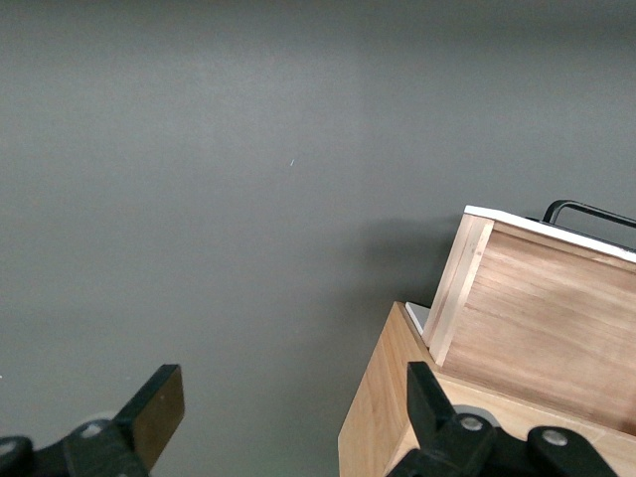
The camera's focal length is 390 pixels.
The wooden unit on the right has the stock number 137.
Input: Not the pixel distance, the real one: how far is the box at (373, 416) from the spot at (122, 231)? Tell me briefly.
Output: They're about 44.2 cm apart.
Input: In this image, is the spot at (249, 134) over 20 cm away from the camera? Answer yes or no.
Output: Yes
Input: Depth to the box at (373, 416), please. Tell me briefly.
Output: The camera is 50.1 cm from the box at (373, 416).
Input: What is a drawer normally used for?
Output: Storing things
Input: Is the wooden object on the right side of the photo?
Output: Yes, the wooden object is on the right side.
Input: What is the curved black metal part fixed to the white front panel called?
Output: Handle
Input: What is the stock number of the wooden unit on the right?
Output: Stock number 137
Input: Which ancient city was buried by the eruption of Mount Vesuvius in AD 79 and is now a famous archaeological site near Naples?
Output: The city was Pompeii.
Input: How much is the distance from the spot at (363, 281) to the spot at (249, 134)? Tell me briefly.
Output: I'd say 26.8 cm.
